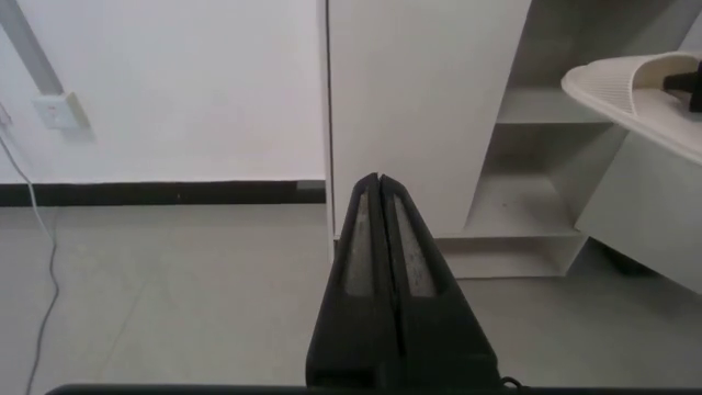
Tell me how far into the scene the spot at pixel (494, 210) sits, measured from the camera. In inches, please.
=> about 27.3 in
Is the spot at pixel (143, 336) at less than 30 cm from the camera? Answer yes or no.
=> no
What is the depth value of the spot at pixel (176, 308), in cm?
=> about 68.2 cm
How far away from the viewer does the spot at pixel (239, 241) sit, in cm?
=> about 79.3 cm
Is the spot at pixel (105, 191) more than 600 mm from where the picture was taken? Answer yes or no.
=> yes
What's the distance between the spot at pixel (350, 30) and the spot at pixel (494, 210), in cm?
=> about 45.3 cm
